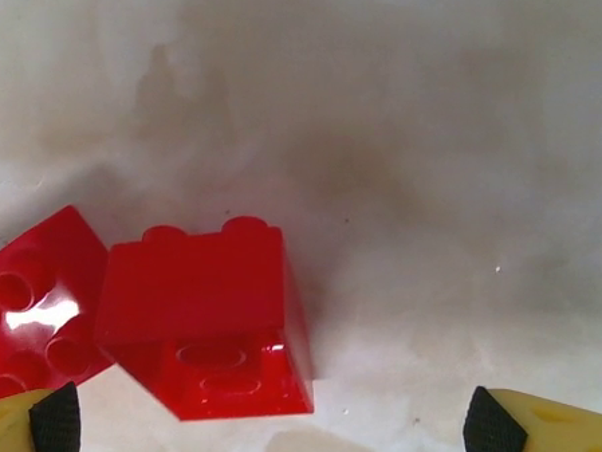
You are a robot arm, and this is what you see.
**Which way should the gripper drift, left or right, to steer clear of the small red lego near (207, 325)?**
right

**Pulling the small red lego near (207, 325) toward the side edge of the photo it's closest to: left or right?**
left

